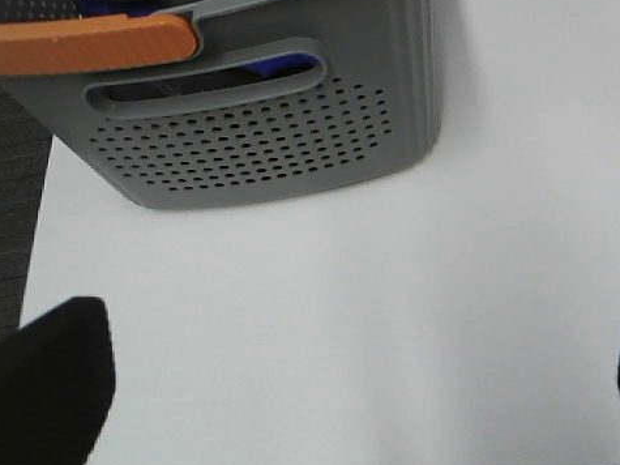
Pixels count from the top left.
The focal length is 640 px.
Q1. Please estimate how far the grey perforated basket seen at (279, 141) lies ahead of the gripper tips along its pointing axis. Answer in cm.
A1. 25.3 cm

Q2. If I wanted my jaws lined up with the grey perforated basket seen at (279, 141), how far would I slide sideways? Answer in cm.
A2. left 4.7 cm

